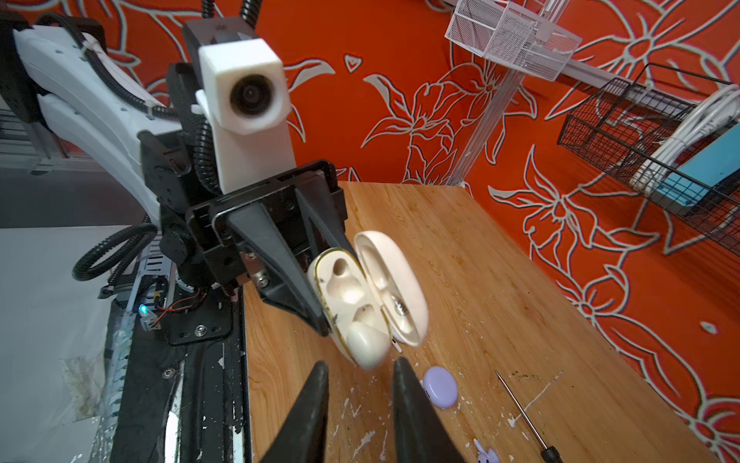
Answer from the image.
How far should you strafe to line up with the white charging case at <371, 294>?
right: 0.6 cm
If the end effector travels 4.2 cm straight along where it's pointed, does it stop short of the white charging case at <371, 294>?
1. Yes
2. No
2
